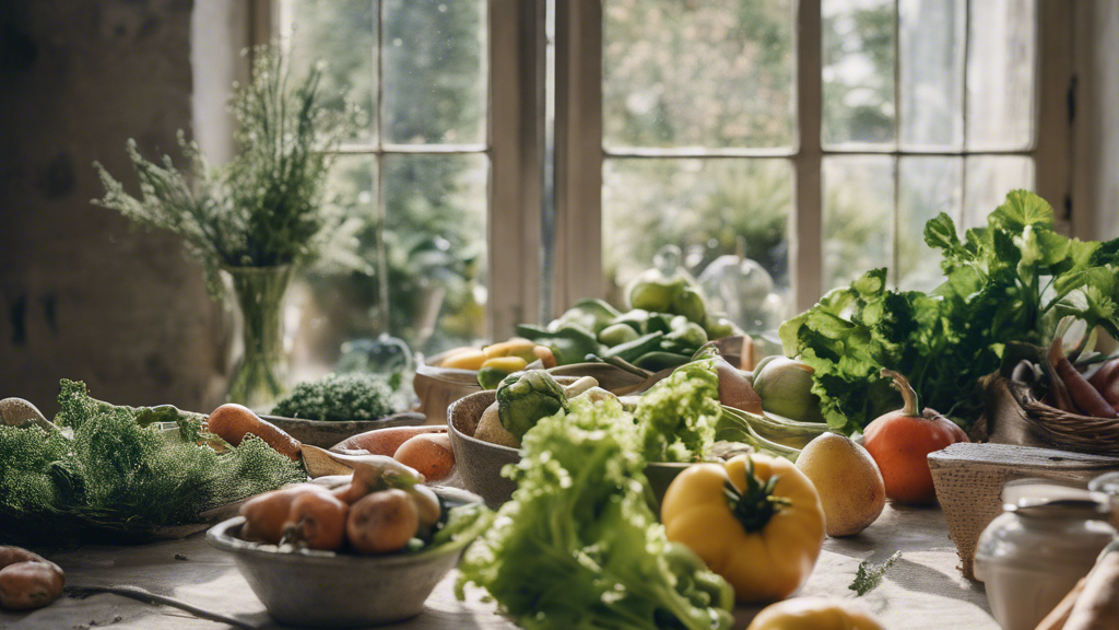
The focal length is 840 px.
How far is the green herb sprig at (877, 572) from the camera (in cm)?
78.5
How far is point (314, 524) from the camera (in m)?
0.656
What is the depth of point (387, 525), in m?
0.650
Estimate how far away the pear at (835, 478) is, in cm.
96.1
